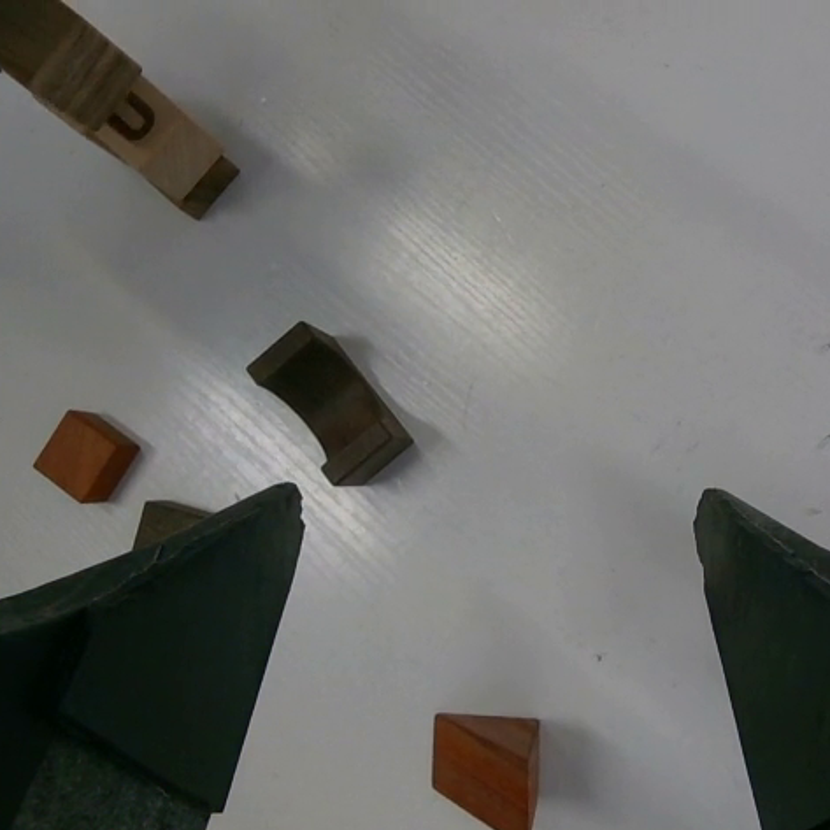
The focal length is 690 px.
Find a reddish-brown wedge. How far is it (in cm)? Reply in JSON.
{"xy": [488, 772], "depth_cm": 24.2}
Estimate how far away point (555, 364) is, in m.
0.279
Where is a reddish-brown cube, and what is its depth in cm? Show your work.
Position in the image: (86, 455)
Edge pixels: (53, 435), (121, 480)
Span in pixels = √((121 - 53)² + (480 - 435)²) = 82 px
Physical span ≈ 3.3 cm
Depth = focal length × physical span / span in pixels = 690 × 3.3 / 82 = 27.8 cm
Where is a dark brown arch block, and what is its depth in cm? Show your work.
Position in the image: (329, 402)
Edge pixels: (304, 424), (364, 377)
Span in pixels = √((364 - 304)² + (424 - 377)²) = 76 px
Physical span ≈ 3.0 cm
Depth = focal length × physical span / span in pixels = 690 × 3.0 / 76 = 27.2 cm
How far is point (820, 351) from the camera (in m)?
0.266
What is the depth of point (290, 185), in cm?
30.1
